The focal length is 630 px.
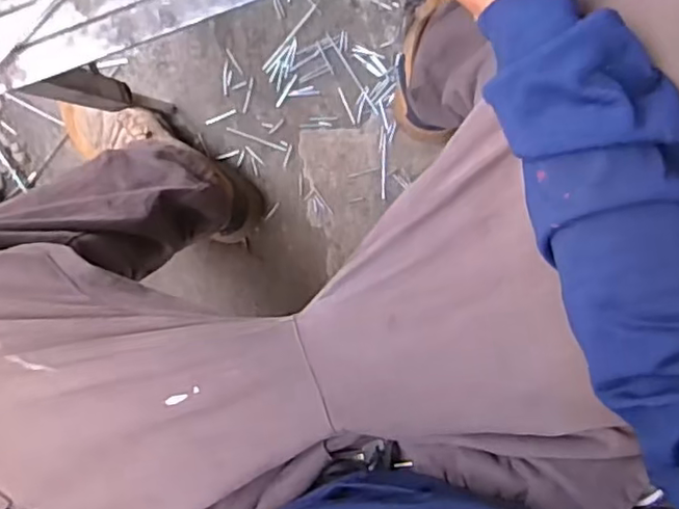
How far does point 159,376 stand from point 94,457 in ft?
0.227

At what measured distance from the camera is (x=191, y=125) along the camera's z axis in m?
0.838

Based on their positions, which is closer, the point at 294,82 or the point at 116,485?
the point at 116,485

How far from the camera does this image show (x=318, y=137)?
0.835 meters

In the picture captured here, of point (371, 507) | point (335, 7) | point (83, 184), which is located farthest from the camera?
point (335, 7)

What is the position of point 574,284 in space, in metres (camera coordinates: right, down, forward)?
(0.129, 0.016, 0.347)

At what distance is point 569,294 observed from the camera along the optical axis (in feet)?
1.163

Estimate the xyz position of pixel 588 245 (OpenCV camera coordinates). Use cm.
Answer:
(13.1, -0.5, 33.3)

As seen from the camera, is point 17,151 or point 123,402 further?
point 17,151

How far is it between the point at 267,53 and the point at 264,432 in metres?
0.565

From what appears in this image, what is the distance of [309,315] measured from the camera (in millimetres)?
428

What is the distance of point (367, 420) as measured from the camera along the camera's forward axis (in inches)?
15.76

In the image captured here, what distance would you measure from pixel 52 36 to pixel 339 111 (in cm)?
43.8

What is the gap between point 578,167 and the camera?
1.048 ft

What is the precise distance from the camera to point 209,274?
0.863 m

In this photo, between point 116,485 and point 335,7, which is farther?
point 335,7

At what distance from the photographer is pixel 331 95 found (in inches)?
32.63

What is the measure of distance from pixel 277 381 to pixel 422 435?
0.099m

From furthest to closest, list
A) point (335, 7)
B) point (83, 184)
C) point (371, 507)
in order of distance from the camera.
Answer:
point (335, 7) > point (83, 184) > point (371, 507)

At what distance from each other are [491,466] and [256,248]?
51.4cm

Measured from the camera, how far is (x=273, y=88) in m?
0.829

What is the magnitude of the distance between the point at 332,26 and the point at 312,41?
32 millimetres

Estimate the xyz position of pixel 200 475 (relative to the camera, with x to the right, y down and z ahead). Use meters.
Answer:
(-0.090, 0.142, 0.410)
